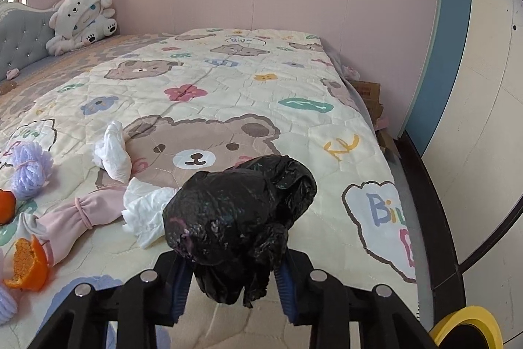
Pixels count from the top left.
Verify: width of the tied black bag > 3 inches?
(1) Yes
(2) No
2
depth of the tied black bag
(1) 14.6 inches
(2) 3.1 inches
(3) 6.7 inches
2
